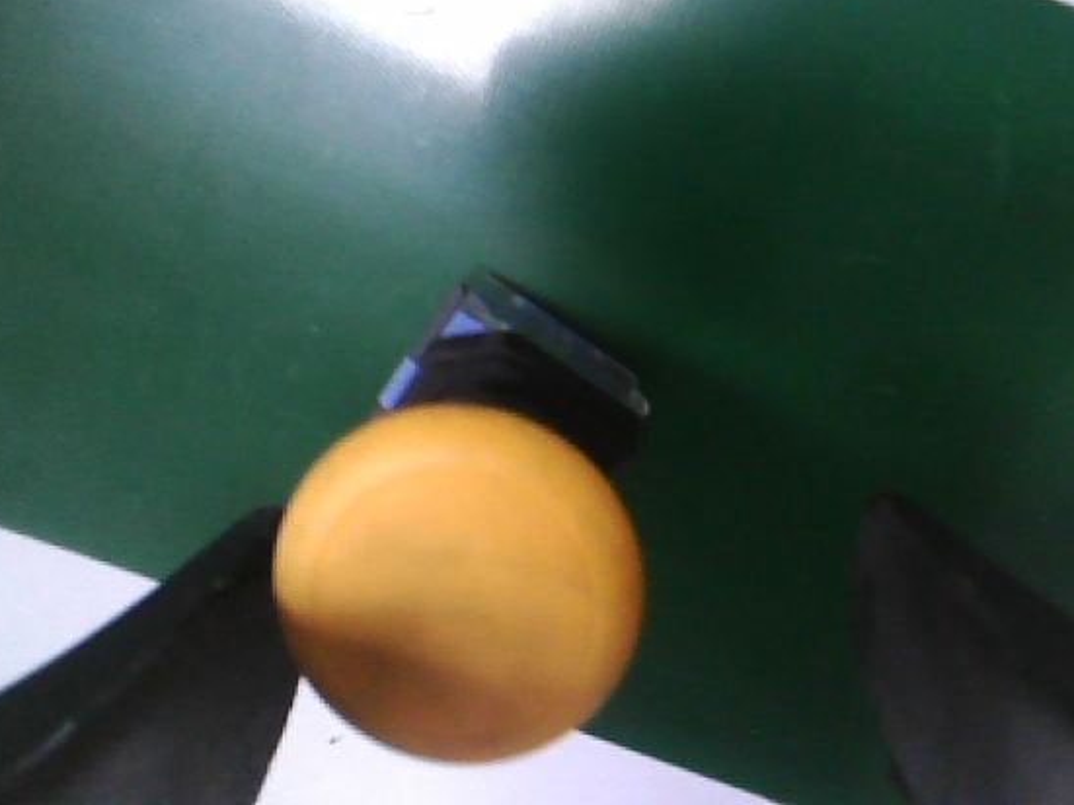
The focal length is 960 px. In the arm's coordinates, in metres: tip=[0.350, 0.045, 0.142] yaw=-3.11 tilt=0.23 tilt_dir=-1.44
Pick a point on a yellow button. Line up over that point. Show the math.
Yellow button: at (459, 572)
Going straight down, the gripper lands at: (597, 578)
Gap right in the picture ≈ -0.013 m
Gap up in the picture ≈ 0.012 m
Picture right, in the arm's axes = (cos(yaw), sin(yaw)) = (cos(-3.11), sin(-3.11)) = (-1.000, -0.032)
Picture up, in the arm's axes = (-sin(yaw), cos(yaw)) = (0.032, -1.000)
Move = gap right × picture right + gap up × picture up = -0.013 × (-1.000, -0.032) + 0.012 × (0.032, -1.000) = (0.013, -0.012) m
Target = tip + move = (0.350, 0.045) + (0.013, -0.012) = (0.363, 0.033) m
Length of the move = √(0.013² + (-0.012)²) = 0.018 m
Lined up before moving (within 0.02 m)? 0.018 < 0.02, so yes
